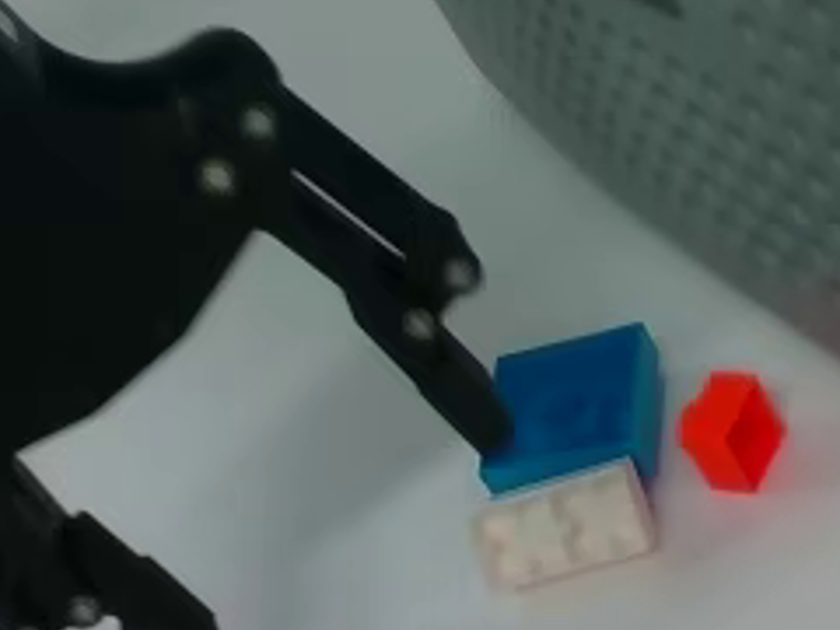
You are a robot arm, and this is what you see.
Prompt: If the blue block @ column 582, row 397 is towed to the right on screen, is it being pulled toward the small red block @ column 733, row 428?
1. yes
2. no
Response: 1.

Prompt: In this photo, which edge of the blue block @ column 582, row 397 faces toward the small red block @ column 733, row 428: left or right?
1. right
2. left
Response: 1.

